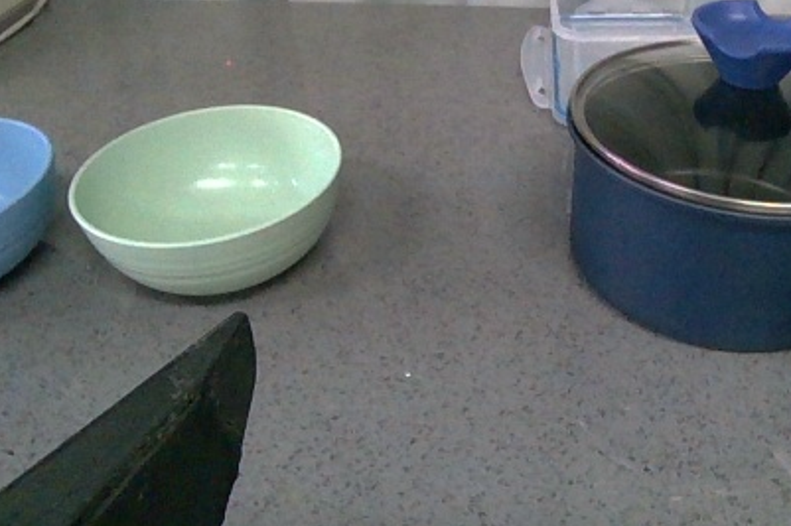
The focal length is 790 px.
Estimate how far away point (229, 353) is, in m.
0.090
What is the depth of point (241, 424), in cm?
9.5
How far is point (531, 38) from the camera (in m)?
0.677
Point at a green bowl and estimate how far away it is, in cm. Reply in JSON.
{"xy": [206, 199], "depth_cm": 45.9}
